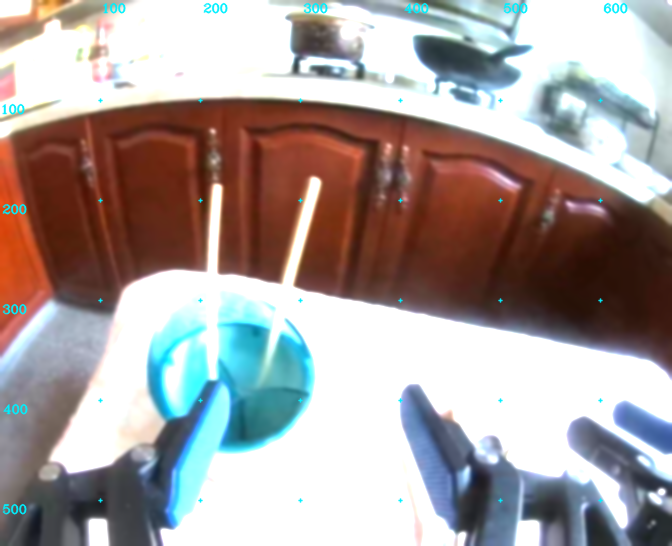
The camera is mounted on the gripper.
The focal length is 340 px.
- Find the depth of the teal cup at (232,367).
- about 26.2 centimetres
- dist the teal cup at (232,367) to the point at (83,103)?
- about 86.2 centimetres
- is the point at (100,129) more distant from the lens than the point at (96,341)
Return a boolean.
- false
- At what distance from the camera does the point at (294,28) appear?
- about 73.3 centimetres
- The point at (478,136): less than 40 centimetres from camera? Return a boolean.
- false
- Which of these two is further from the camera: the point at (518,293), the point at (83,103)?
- the point at (518,293)
